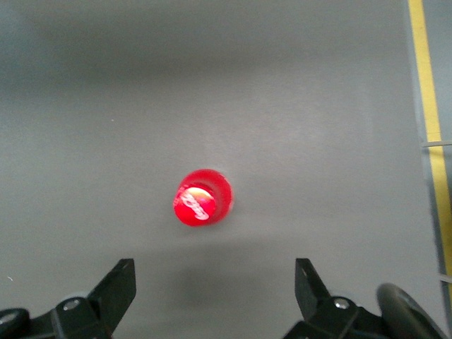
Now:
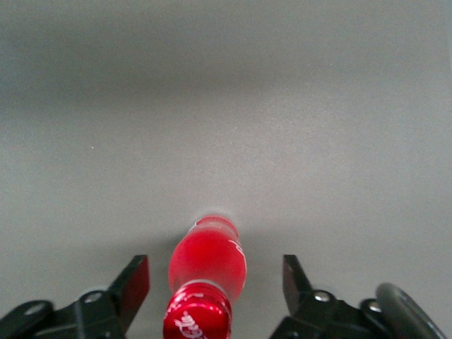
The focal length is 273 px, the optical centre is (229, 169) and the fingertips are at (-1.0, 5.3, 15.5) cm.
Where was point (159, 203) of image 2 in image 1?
[166, 164]
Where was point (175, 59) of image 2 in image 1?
[178, 47]
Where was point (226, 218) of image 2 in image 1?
[221, 174]
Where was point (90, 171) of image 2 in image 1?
[110, 139]
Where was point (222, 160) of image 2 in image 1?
[218, 128]
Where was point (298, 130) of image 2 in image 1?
[280, 103]
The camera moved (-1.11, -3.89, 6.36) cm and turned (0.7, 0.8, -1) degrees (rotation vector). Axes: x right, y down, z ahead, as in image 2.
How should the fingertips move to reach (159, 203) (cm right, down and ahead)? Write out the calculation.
Match in image 1: (166, 164)
Lens distortion: small
With the camera's turn undone = (166, 164) rotated by (-0.7, -0.8, 1) degrees = (162, 166)
Disparity in y = 166 − 203 = -37 px
Pixels from centre = 166 − 169 = -3 px
Depth = (focal length × move down − pixels from centre × move ahead) / disparity = (273 × (-3.89) − (-3) × 6.36) / (-37) = (-1061.97 − (-19.08)) / (-37) = -1042.89 / (-37) = 28.2 cm
Right of the camera = (x − centre x) × depth / focal length = (159 − 229) × 28.2 / 273 = -7.2 cm
Down from the camera = (y − centre y) × depth / focal length = (203 − 169) × 28.2 / 273 = 3.5 cm
Offset = (right, down, depth) − fingertips = (-7.2, 3.5, 28.2) − (-1.0, 5.3, 15.5) = (-6.2, -1.8, 12.7) cm
Between the fingers? no
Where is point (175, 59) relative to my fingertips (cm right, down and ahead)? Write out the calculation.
Match in image 1: (178, 47)
Lens distortion: small
With the camera's turn undone = (178, 47) rotated by (-0.7, -0.8, 1) degrees = (176, 50)
Disparity in y = 50 − 59 = -9 px, too small to triangulate
Depth ≈ 28.9 cm
Right of the camera ≈ -5.7 cm
Down from the camera ≈ -11.8 cm
Offset = (right, down, depth) − fingertips = (-5.7, -11.8, 28.9) − (-1.0, 5.3, 15.5) = (-4.7, -17.1, 13.4) cm
Between the fingers? no
